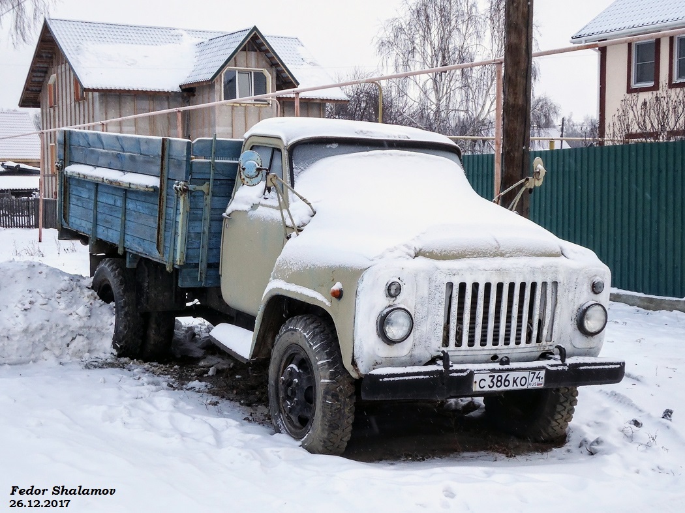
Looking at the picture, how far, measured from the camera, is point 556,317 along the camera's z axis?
482 centimetres

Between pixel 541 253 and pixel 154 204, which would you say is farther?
pixel 154 204

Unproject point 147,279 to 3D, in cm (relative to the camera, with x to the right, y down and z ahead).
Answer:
(-181, 22, 746)

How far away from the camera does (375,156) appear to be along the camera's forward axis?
5.84m

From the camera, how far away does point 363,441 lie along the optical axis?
5.44 metres

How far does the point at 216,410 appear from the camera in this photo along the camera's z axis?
5898 millimetres

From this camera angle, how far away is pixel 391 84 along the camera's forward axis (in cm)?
2945

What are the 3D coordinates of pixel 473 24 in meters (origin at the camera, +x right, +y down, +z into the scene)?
(5.04, -8.96, 31.09)

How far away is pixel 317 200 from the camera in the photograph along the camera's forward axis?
17.9 ft

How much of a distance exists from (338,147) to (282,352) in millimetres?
1616

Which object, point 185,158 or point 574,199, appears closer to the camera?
point 185,158

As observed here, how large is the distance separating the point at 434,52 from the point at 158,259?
26.1 meters

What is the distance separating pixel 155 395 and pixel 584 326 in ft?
10.3

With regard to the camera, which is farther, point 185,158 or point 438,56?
point 438,56

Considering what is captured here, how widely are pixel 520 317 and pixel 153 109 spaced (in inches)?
955

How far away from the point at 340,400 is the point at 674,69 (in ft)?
59.8

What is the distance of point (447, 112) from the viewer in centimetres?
3000

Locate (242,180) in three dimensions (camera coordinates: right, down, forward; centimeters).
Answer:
(-65, -49, 525)

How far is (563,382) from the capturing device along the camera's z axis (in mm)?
4770

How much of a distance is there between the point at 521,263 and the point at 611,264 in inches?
249

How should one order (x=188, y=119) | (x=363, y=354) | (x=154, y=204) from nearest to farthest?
(x=363, y=354)
(x=154, y=204)
(x=188, y=119)

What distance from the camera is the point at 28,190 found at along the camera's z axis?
45.0 meters

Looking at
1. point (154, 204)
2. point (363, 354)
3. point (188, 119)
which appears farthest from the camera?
point (188, 119)
